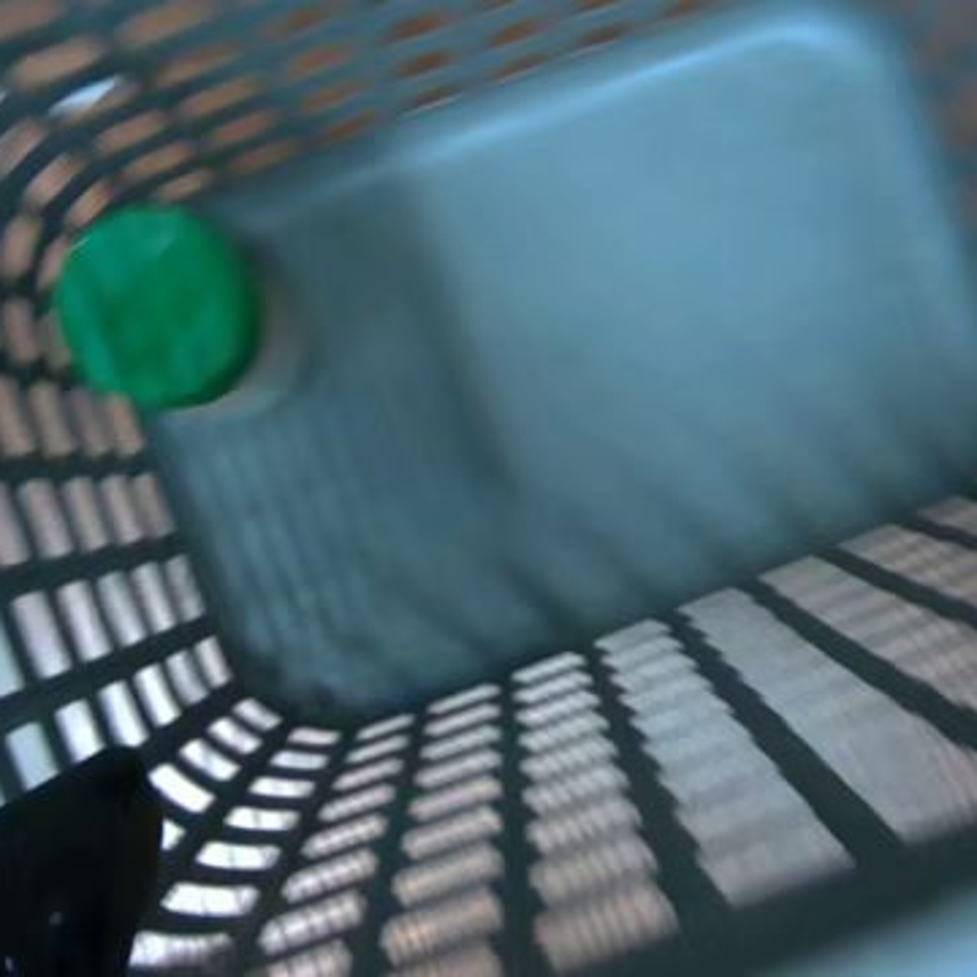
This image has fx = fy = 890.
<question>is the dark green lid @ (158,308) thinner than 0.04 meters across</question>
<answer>No.</answer>
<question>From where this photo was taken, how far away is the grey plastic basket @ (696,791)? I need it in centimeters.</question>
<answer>22 centimeters.</answer>
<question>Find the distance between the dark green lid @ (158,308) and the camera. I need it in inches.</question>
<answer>12 inches.</answer>
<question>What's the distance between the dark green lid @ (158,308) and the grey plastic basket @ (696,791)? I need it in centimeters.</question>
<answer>23 centimeters.</answer>
